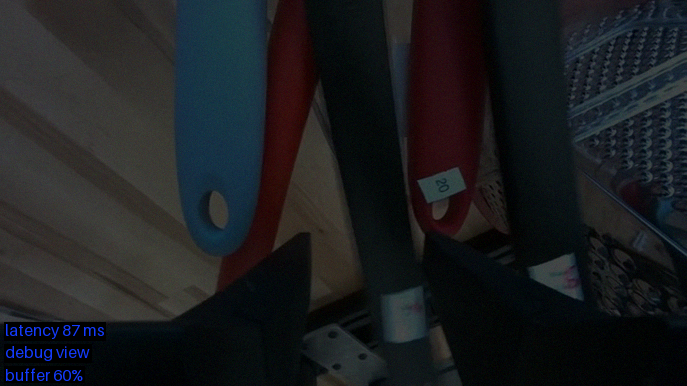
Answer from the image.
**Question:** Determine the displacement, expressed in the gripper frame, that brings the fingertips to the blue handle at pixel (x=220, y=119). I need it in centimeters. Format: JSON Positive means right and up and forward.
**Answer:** {"right_cm": -4.0, "up_cm": 4.2, "forward_cm": -1.0}

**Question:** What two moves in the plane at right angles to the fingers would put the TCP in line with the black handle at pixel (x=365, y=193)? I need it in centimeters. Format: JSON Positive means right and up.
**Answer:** {"right_cm": -0.4, "up_cm": 2.2}

